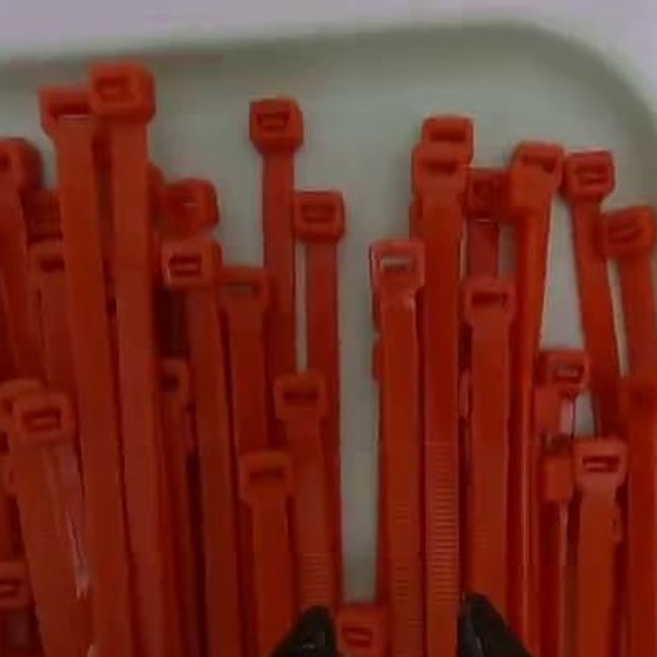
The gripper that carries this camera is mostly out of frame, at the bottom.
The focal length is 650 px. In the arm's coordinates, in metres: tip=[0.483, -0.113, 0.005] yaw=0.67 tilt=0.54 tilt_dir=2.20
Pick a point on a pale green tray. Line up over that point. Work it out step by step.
Pale green tray: at (582, 59)
Going straight down, the gripper lands at: (397, 601)
Error right in the image ≈ 0.034 m
Error up in the image ≈ 0.098 m
Image right, in the arm's axes = (cos(yaw), sin(yaw)) = (cos(0.67), sin(0.67)) = (0.784, 0.621)
Image up, in the arm's axes = (-sin(yaw), cos(yaw)) = (-0.621, 0.784)
Move = error right × image right + error up × image up = 0.034 × (0.784, 0.621) + 0.098 × (-0.621, 0.784) = (-0.034, 0.098) m
Target = tip + move = (0.483, -0.113) + (-0.034, 0.098) = (0.449, -0.015) m
Length of the move = √((-0.034)² + 0.098²) = 0.104 m
Lined up already (within 0.02 m)? 0.104 ≥ 0.02, so no
